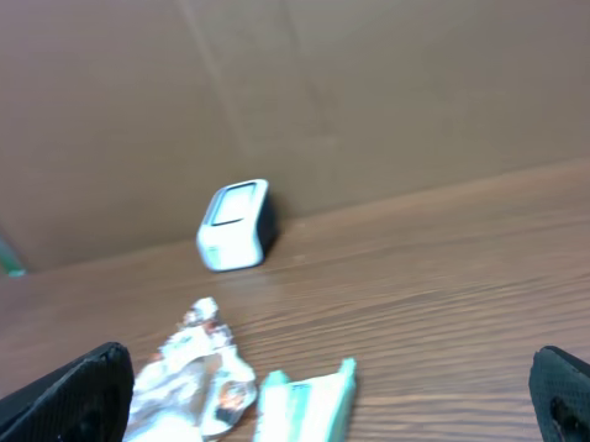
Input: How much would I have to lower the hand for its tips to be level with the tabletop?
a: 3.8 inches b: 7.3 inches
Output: b: 7.3 inches
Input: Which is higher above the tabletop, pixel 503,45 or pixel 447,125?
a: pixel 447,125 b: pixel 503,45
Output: b: pixel 503,45
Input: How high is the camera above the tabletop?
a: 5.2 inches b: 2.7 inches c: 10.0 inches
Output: c: 10.0 inches
